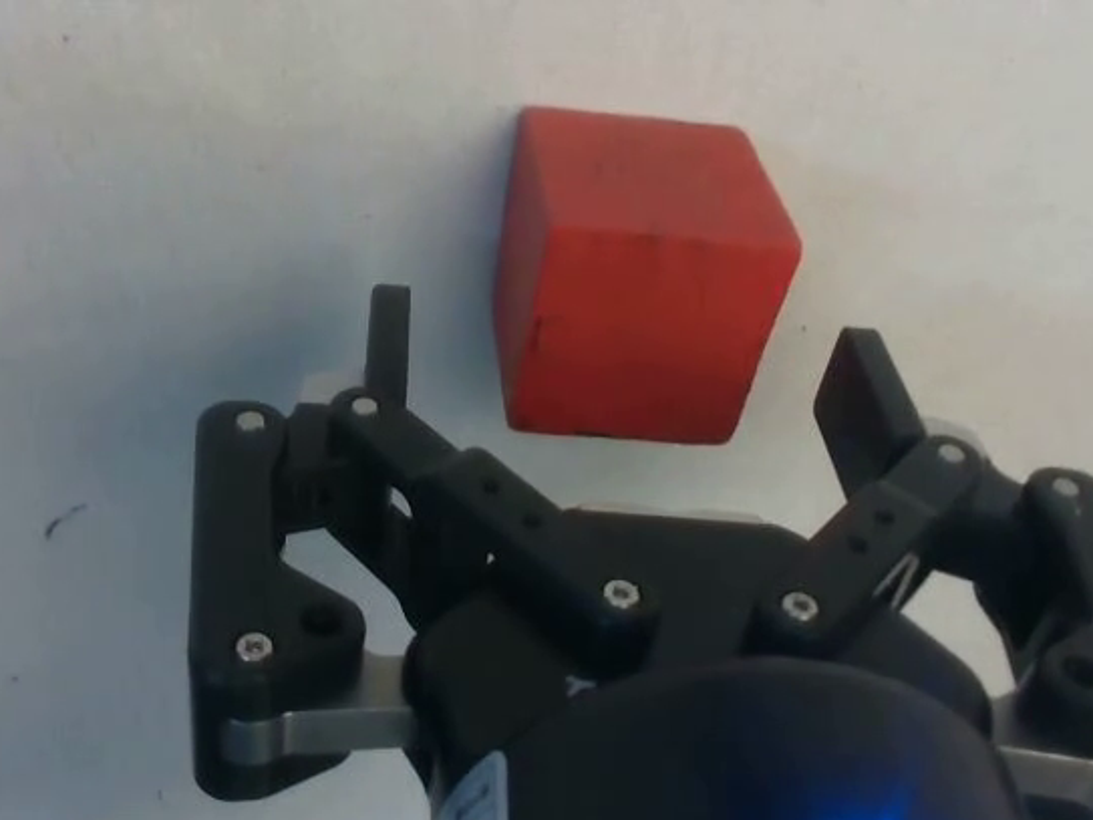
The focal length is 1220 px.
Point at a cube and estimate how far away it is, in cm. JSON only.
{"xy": [641, 270], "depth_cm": 22.8}
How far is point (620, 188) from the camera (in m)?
0.23
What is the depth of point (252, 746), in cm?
14.5
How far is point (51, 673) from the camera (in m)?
0.37
